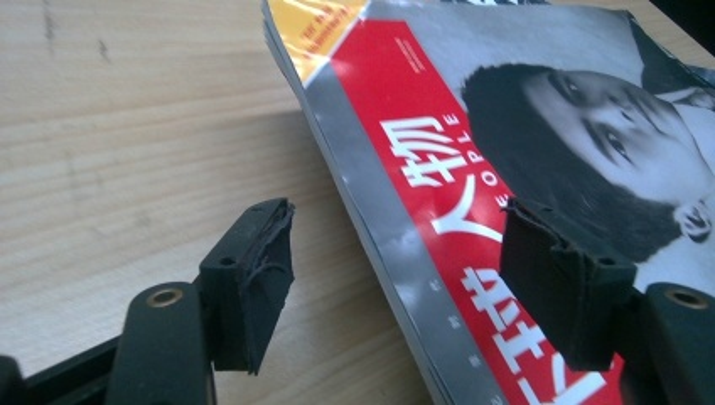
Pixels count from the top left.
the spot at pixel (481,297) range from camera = 0.107 m.
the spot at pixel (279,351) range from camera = 0.140 m.
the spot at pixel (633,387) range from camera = 0.062 m.
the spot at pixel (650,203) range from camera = 0.159 m.
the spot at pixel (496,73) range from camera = 0.177 m.
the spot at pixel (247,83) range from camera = 0.203 m.
